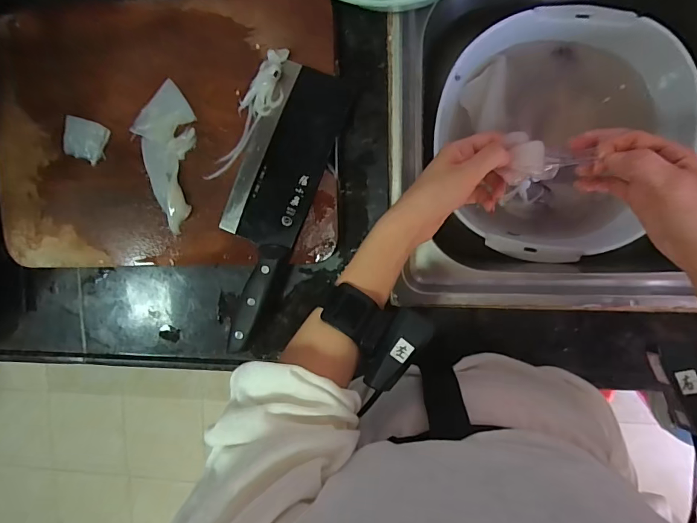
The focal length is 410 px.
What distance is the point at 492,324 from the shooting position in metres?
0.43

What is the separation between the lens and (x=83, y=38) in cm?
43.1

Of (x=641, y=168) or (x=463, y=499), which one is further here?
(x=641, y=168)

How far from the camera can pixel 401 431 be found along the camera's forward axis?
34.2cm

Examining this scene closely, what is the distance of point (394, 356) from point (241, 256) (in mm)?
201

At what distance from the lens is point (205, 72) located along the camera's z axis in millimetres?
426

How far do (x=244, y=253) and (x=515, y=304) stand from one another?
0.29 metres

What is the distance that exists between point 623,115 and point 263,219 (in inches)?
19.19

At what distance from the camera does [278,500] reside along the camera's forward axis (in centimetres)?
23.6

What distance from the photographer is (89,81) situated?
44.1 centimetres

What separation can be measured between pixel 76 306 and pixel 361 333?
37.3cm

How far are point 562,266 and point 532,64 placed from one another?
0.27 metres

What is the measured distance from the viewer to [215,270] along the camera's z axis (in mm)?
468

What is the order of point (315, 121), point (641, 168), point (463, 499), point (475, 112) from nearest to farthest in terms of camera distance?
point (463, 499) < point (641, 168) < point (315, 121) < point (475, 112)

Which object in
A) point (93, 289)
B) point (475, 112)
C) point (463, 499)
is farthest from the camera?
point (475, 112)

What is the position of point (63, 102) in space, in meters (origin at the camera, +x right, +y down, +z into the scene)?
(-0.306, -0.170, 0.446)

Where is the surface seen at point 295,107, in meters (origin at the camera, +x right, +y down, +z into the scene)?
(-0.052, -0.154, 0.412)

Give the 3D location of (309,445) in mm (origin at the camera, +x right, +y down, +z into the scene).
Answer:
(-25, 119, 269)

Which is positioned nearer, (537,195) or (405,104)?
(405,104)

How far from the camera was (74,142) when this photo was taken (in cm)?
44.7

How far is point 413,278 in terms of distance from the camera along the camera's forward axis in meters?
0.45

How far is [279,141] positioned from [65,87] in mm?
242

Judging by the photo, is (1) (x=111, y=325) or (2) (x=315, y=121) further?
(1) (x=111, y=325)
